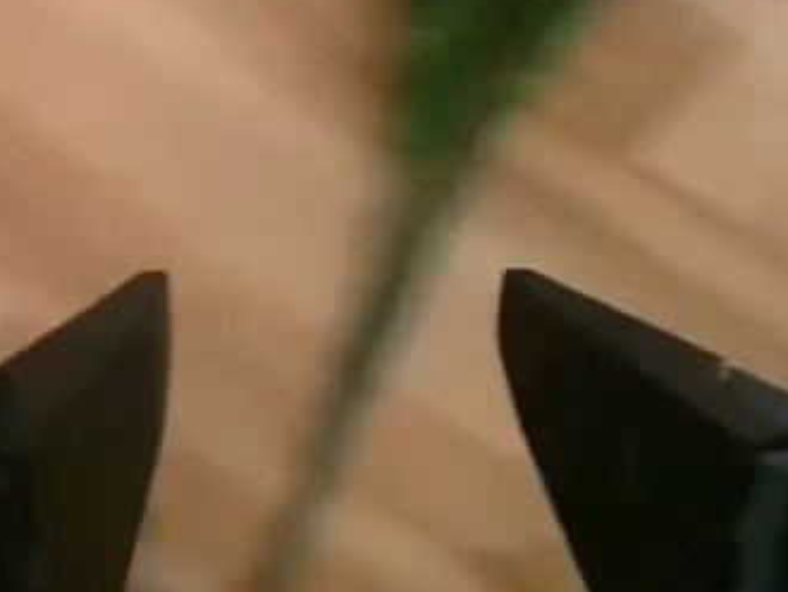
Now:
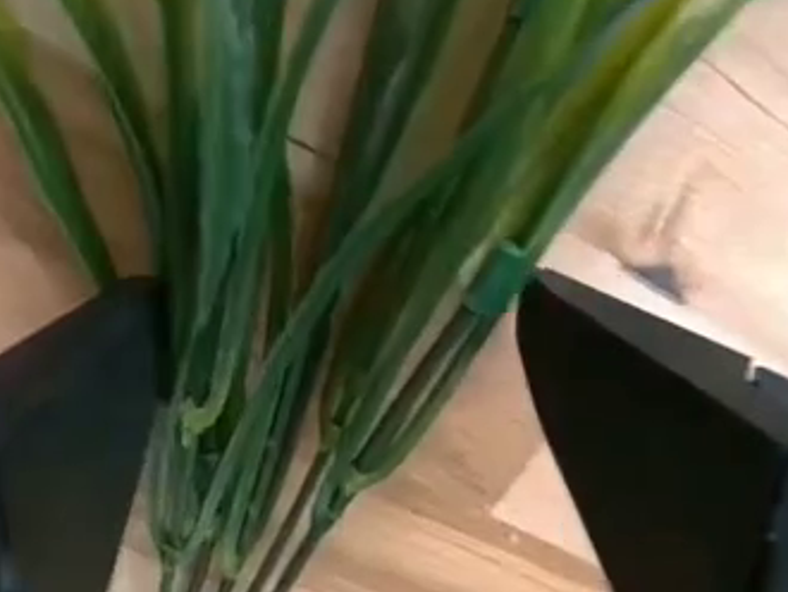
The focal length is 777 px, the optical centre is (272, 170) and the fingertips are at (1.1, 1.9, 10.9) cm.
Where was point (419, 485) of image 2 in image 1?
[578, 121]
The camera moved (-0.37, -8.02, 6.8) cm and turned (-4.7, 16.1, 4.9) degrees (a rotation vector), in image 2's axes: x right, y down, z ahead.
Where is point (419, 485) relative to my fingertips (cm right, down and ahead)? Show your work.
In image 1: (578, 121)
Lens distortion: small
Corrected for the turn = (578, 121) rotated by (4.7, -16.1, -4.9) degrees = (340, 46)
Disparity in y = 46 - 485 = -439 px
Pixels from centre = 46 - 170 = -124 px
Depth = (focal length * move down - pixels from centre * move ahead) / disparity = (777 * (-8.02) - (-124) * 6.8) / (-439) = (-6231.54 - (-843.2)) / (-439) = -5388.34 / (-439) = 12.3 cm
Right of the camera = (x - centre x) * depth / focal length = (419 - 272) * 12.3 / 777 = 2.3 cm
Down from the camera = (y - centre y) * depth / focal length = (485 - 170) * 12.3 / 777 = 5.0 cm
From the fingertips = (right, down, depth) - fingertips = (2.3, 5.0, 12.3) - (1.1, 1.9, 10.9) = (1.2, 3.1, 1.4) cm
Would the fingertips close on that exact spot? no
